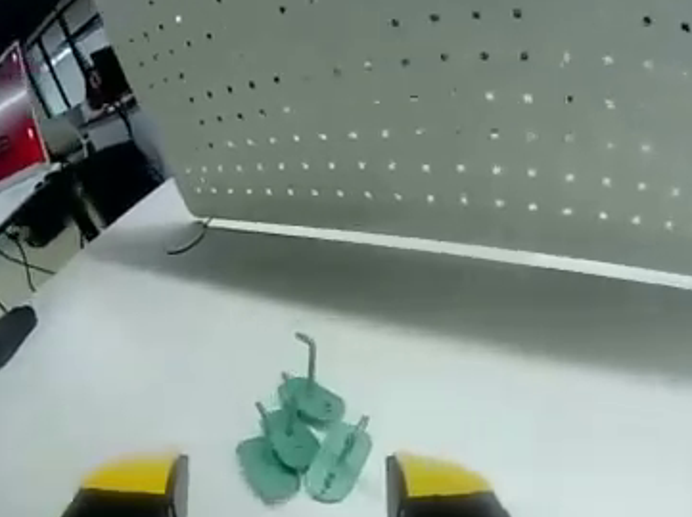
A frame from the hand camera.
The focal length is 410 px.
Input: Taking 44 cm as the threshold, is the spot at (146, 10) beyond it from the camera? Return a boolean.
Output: false
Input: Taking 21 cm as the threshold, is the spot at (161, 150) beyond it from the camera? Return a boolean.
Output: true
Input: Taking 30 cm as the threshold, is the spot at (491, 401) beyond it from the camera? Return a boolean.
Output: false
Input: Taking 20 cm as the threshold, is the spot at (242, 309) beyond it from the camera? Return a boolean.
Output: true
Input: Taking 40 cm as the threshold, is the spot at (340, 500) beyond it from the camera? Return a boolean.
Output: false
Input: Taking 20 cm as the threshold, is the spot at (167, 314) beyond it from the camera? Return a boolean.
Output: true
